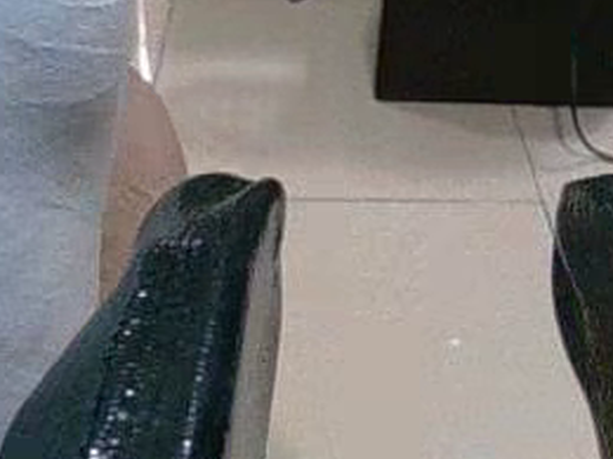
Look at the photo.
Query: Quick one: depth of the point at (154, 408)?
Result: 6.4cm
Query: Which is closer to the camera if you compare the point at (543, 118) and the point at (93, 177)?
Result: The point at (93, 177)
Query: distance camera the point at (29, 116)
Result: 23.7cm
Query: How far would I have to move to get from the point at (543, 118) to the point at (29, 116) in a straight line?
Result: 122.4cm
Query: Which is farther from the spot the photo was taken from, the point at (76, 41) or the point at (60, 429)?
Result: The point at (76, 41)
